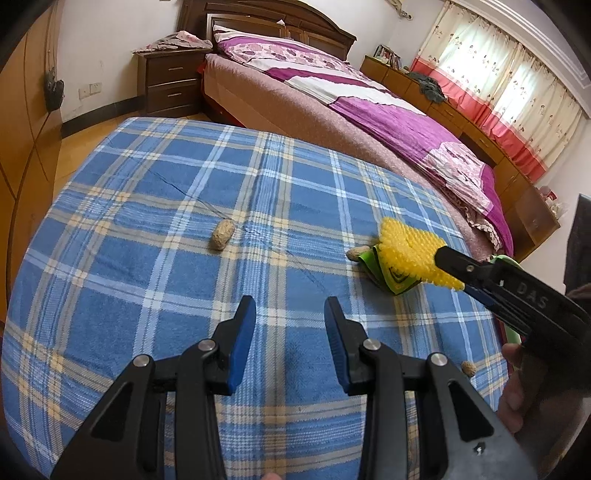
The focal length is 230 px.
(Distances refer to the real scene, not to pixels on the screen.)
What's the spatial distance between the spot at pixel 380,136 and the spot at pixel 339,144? My estimate is 0.155 m.
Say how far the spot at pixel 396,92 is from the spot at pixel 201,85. 2.482 m
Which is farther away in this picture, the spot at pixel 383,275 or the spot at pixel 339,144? The spot at pixel 339,144 is more distant.
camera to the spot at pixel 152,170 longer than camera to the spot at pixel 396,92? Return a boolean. False
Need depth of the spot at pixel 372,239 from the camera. That's 0.226 m.
